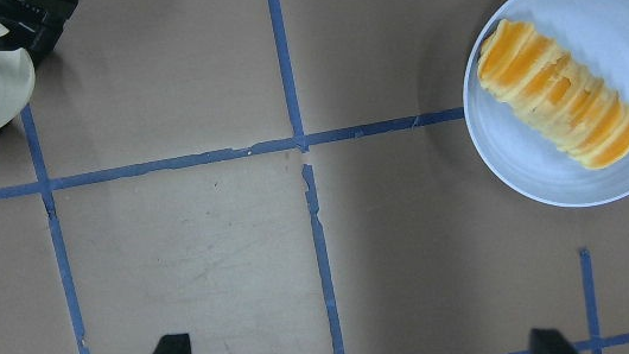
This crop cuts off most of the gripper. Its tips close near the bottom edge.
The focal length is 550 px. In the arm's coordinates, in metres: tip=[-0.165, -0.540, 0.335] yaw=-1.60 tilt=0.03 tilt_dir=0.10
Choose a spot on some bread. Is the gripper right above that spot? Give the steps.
Bread: pixel (532, 74)
Going straight down, the gripper lands at: (331, 177)
Offset right in the image ≈ 0.163 m
Offset up in the image ≈ 0.088 m
Image right, in the arm's axes = (cos(yaw), sin(yaw)) = (cos(-1.60), sin(-1.60)) = (-0.029, -1.000)
Image up, in the arm's axes = (-sin(yaw), cos(yaw)) = (1.000, -0.029)
Move = offset right × image right + offset up × image up = 0.163 × (-0.029, -1.000) + 0.088 × (1.000, -0.029) = (0.083, -0.166) m
Target = tip + move = (-0.165, -0.540) + (0.083, -0.166) = (-0.082, -0.706) m
Distance to move = √(0.083² + (-0.166)²) = 0.186 m
Lined up (within 0.02 m)? 0.186 ≥ 0.02, so no
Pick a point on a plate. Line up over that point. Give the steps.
Plate: pixel (607, 17)
Going straight down, the gripper lands at: (331, 177)
Offset right in the image ≈ 0.242 m
Offset up in the image ≈ 0.137 m
Image right, in the arm's axes = (cos(yaw), sin(yaw)) = (cos(-1.60), sin(-1.60)) = (-0.029, -1.000)
Image up, in the arm's axes = (-sin(yaw), cos(yaw)) = (1.000, -0.029)
Move = offset right × image right + offset up × image up = 0.242 × (-0.029, -1.000) + 0.137 × (1.000, -0.029) = (0.130, -0.246) m
Target = tip + move = (-0.165, -0.540) + (0.130, -0.246) = (-0.035, -0.786) m
Distance to move = √(0.130² + (-0.246)²) = 0.278 m
Already lined up (within 0.02 m)? 0.278 ≥ 0.02, so no
